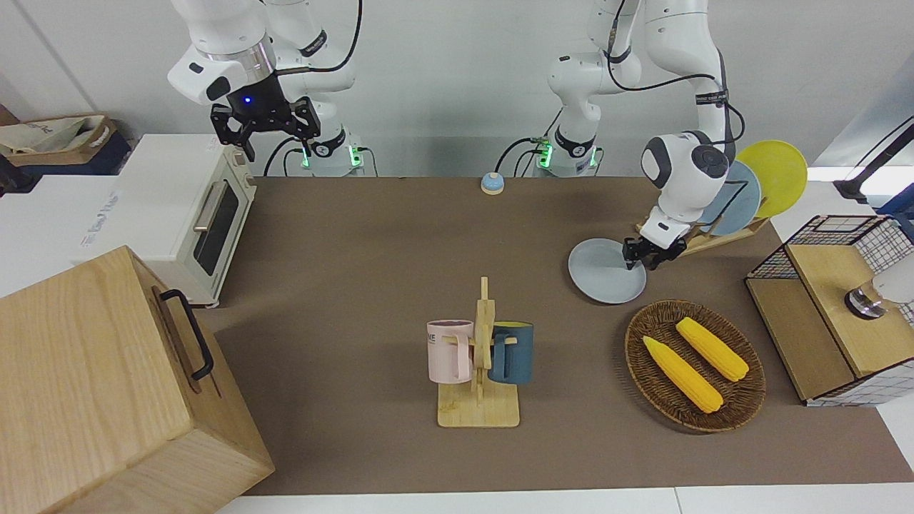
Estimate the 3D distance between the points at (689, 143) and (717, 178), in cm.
9.4
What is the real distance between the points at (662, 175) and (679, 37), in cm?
24.8
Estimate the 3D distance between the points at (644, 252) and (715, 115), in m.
0.32
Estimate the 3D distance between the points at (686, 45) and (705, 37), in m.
0.04
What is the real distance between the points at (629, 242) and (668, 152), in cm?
22.5
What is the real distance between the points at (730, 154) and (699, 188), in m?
0.15
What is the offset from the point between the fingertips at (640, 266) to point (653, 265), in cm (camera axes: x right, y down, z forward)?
2.9, -0.4, -1.1
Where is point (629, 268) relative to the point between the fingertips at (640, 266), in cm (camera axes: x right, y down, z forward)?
-3.3, 0.3, -1.5
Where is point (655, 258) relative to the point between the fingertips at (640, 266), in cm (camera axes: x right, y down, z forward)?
2.9, -2.0, -2.2
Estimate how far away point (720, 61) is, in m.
0.84
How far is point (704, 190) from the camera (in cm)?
80.5
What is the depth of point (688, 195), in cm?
82.2
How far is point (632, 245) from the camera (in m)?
0.99
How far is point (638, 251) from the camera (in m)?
1.03
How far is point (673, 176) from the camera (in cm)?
84.4
